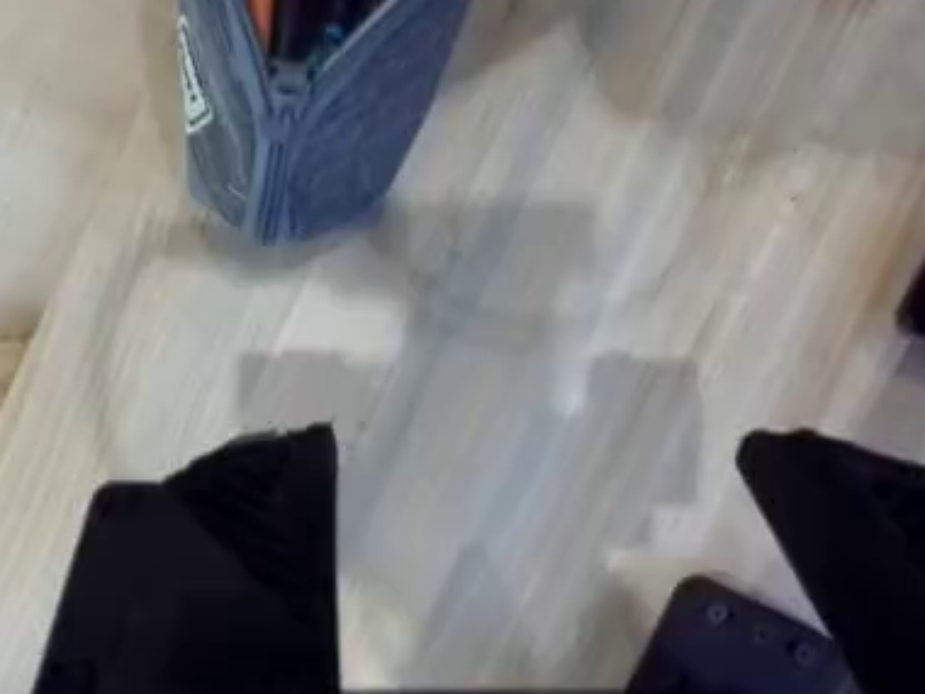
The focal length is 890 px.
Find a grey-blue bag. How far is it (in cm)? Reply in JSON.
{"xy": [300, 132], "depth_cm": 28.0}
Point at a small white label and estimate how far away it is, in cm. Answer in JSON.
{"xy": [195, 105], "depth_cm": 31.5}
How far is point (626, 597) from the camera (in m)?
0.37
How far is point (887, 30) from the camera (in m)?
0.35
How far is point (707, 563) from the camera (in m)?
0.37
